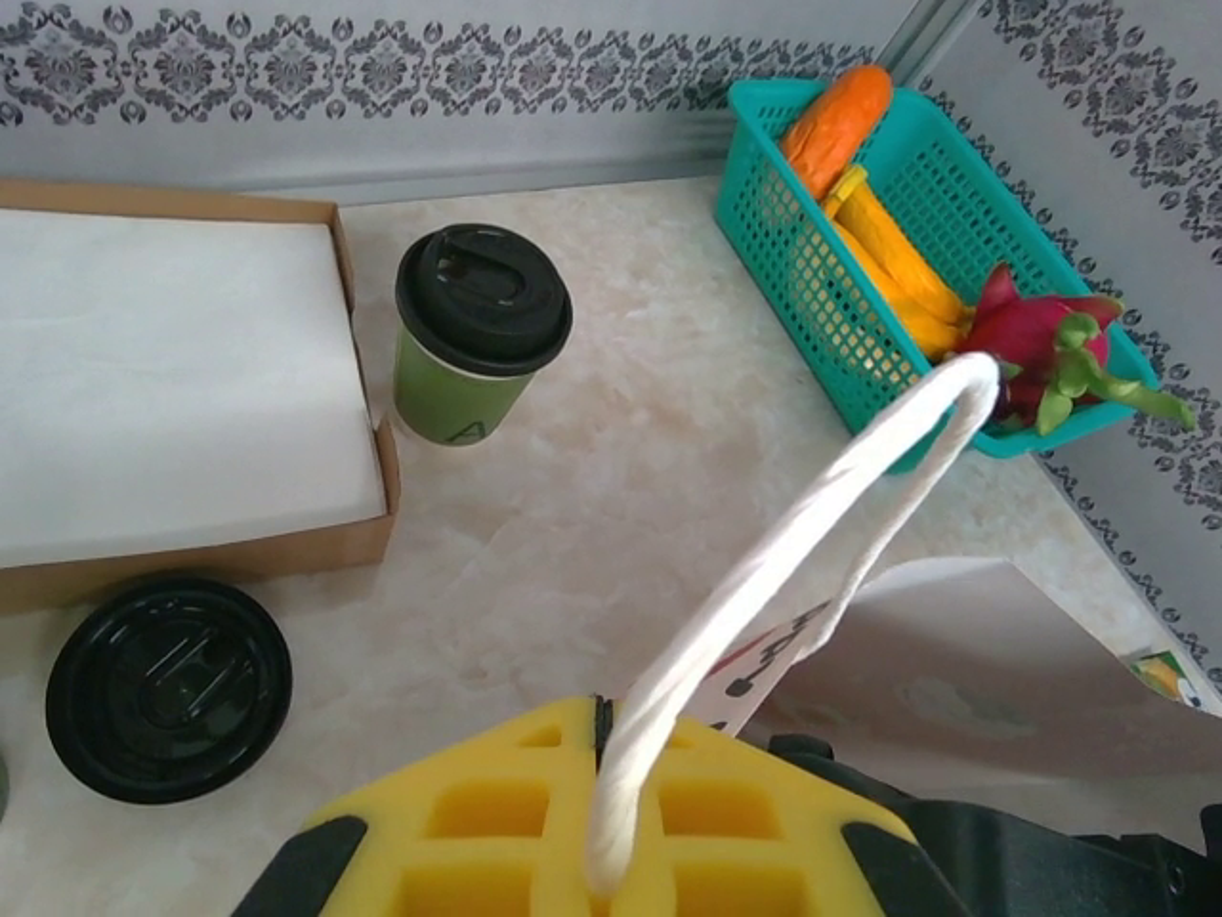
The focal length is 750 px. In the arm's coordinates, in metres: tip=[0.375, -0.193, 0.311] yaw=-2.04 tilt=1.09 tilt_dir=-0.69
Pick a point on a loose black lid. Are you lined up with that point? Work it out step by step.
Loose black lid: at (168, 684)
Where the gripper would land, going straight down: (604, 739)
Error right in the picture ~ -0.089 m
Error up in the picture ~ 0.075 m
Picture right, in the arm's axes = (cos(yaw), sin(yaw)) = (cos(-2.04), sin(-2.04)) = (-0.452, -0.892)
Picture up, in the arm's axes = (-sin(yaw), cos(yaw)) = (0.892, -0.452)
Move = error right * picture right + error up * picture up = -0.089 * (-0.452, -0.892) + 0.075 * (0.892, -0.452) = (0.107, 0.045) m
Goal = tip + move = (0.375, -0.193) + (0.107, 0.045) = (0.482, -0.148) m
Distance to move = sqrt(0.107**2 + 0.045**2) = 0.116 m
Lined up (within 0.02 m)? 0.116 >= 0.02, so no
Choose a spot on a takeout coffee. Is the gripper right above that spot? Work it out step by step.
Takeout coffee: at (482, 331)
Where the gripper would land, going straight down: (604, 739)
Error right in the picture ~ 0.007 m, after correcting for the viewing angle (in raw pixels, the point is left of the landing spot)
Error up in the picture ~ 0.221 m
Picture right, in the arm's axes = (cos(yaw), sin(yaw)) = (cos(-2.04), sin(-2.04)) = (-0.452, -0.892)
Picture up, in the arm's axes = (-sin(yaw), cos(yaw)) = (0.892, -0.452)
Move = error right * picture right + error up * picture up = 0.007 * (-0.452, -0.892) + 0.221 * (0.892, -0.452) = (0.194, -0.106) m
Goal = tip + move = (0.375, -0.193) + (0.194, -0.106) = (0.569, -0.299) m
Distance to move = sqrt(0.194**2 + (-0.106)**2) = 0.221 m
Lined up (within 0.02 m)? 0.221 >= 0.02, so no
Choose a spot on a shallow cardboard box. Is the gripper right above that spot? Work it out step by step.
Shallow cardboard box: at (193, 562)
Where the gripper would land, going straight down: (604, 739)
Error right in the picture ~ -0.091 m
Error up in the picture ~ 0.123 m
Picture right, in the arm's axes = (cos(yaw), sin(yaw)) = (cos(-2.04), sin(-2.04)) = (-0.452, -0.892)
Picture up, in the arm's axes = (-sin(yaw), cos(yaw)) = (0.892, -0.452)
Move = error right * picture right + error up * picture up = -0.091 * (-0.452, -0.892) + 0.123 * (0.892, -0.452) = (0.151, 0.026) m
Goal = tip + move = (0.375, -0.193) + (0.151, 0.026) = (0.526, -0.167) m
Distance to move = sqrt(0.151**2 + 0.026**2) = 0.153 m
Lined up (within 0.02 m)? 0.153 >= 0.02, so no
